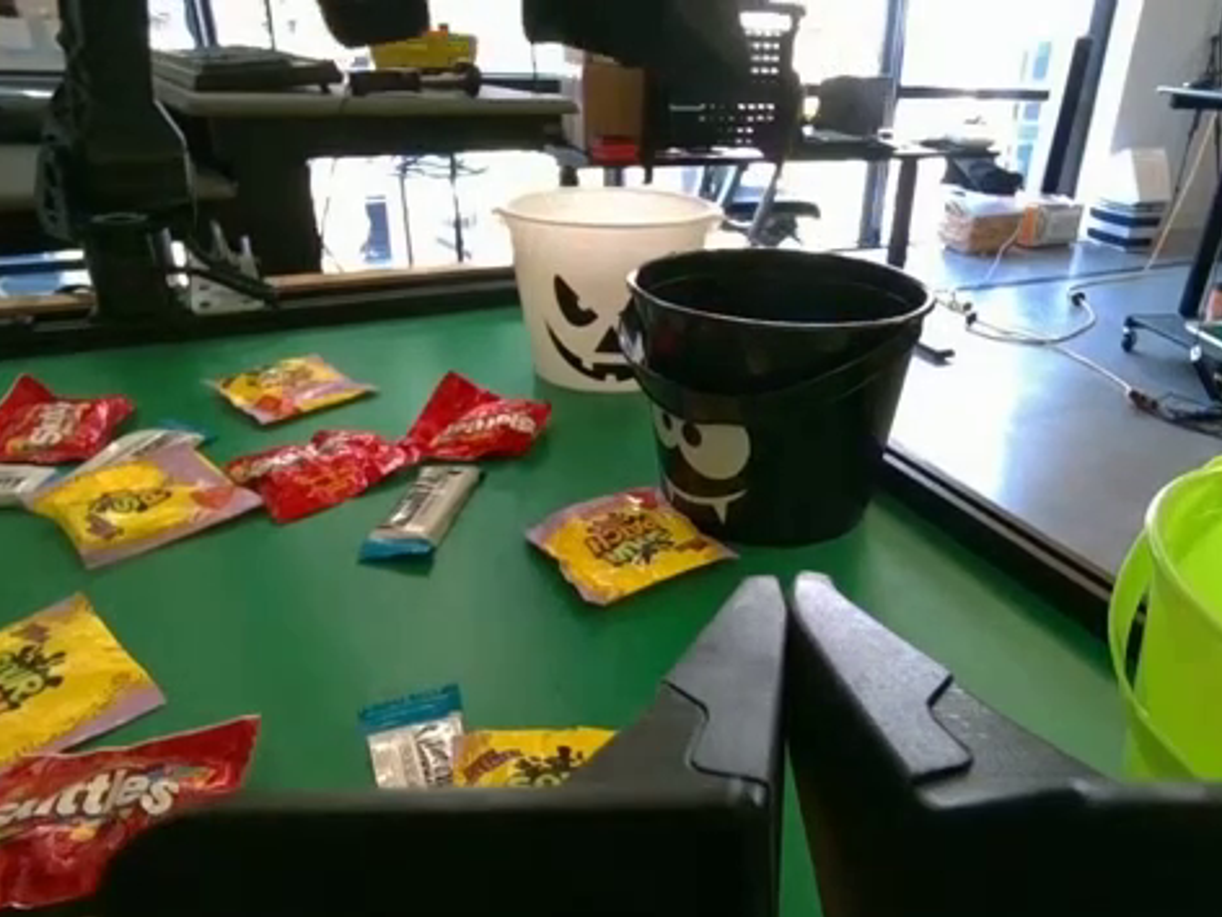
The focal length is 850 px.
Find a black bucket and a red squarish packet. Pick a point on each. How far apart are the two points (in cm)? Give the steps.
Black bucket: at (767, 332), depth ≈ 34.8 cm
Red squarish packet: at (27, 850), depth ≈ 22.6 cm
Offset in the image plane ≈ 26.2 cm
Depth offset = 34.8 - 22.6 = 12.2 cm
Distance = √(offset in the image plane² + depth offset²) = √(26.2² + 12.2²) = 28.9 cm
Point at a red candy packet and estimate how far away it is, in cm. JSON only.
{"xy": [42, 428], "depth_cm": 47.0}
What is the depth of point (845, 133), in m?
2.75
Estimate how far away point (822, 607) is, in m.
0.09
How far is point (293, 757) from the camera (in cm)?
27.8
